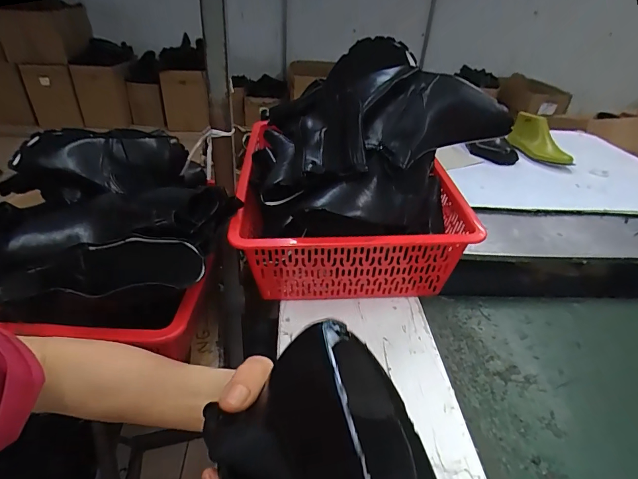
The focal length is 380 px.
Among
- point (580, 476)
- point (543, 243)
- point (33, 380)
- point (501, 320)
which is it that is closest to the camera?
point (33, 380)

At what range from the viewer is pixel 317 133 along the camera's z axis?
0.602 m

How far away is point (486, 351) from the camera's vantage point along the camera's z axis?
0.612m

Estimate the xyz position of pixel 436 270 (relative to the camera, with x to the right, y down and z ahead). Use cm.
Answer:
(18.5, 4.9, 59.8)

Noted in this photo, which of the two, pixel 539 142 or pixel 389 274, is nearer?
pixel 389 274

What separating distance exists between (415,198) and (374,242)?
0.426 ft

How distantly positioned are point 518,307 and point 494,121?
35.0 cm

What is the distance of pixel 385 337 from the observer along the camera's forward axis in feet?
1.875

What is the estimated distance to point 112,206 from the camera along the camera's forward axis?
58.0cm

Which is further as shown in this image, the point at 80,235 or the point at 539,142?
the point at 539,142

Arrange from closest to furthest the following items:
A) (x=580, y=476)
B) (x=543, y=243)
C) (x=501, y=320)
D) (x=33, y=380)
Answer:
(x=33, y=380) < (x=580, y=476) < (x=501, y=320) < (x=543, y=243)

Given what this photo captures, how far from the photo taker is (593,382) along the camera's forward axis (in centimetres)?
56.8

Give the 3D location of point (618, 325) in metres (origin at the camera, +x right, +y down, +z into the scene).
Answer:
(0.530, 0.153, 0.673)

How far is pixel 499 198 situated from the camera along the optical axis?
3.193ft

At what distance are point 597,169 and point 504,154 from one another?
0.956 ft

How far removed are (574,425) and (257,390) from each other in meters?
0.499

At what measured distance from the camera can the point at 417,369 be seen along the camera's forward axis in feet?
1.716

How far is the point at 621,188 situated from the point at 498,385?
2.755 feet

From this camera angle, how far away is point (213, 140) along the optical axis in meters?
0.589

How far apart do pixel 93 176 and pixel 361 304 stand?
466 mm

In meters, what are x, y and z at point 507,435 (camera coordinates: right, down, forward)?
(0.246, 0.256, 0.497)

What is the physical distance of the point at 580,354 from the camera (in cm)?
61.2
